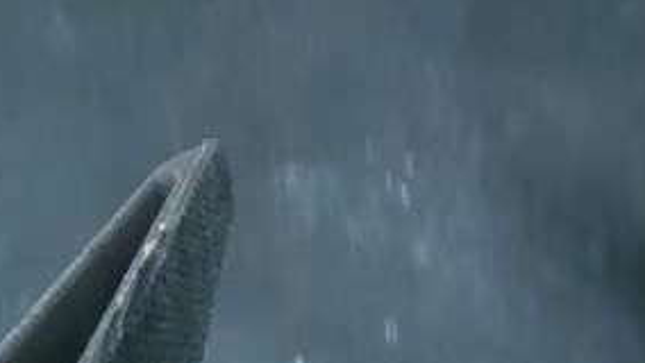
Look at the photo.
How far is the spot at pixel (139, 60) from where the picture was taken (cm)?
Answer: The camera is 26.2 cm from the spot at pixel (139, 60).
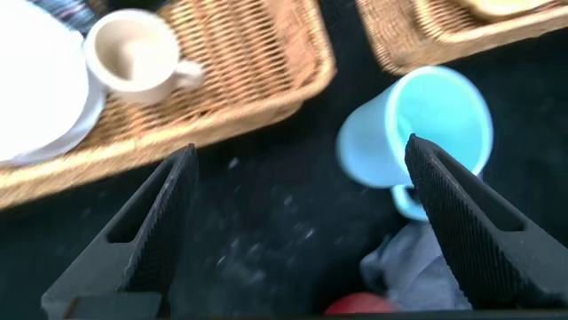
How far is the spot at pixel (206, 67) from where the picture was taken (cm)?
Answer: The camera is 24.6 cm from the spot at pixel (206, 67).
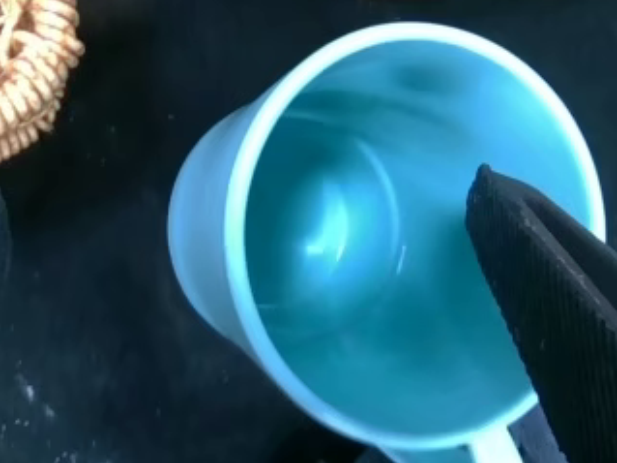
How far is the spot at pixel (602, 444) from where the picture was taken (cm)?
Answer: The camera is 9.0 cm from the spot at pixel (602, 444).
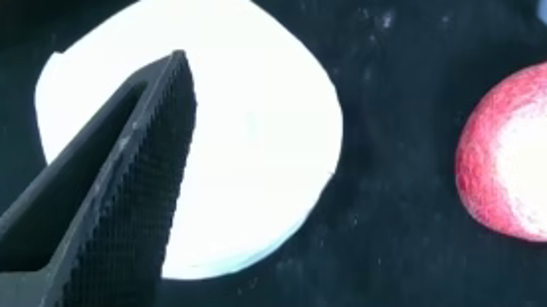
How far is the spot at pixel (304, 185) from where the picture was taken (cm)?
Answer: The camera is 23.1 cm from the spot at pixel (304, 185).
